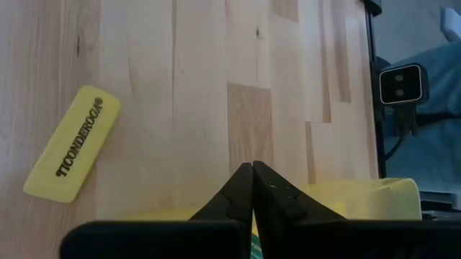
the yellow Ticonderoga eraser span	5.9 cm
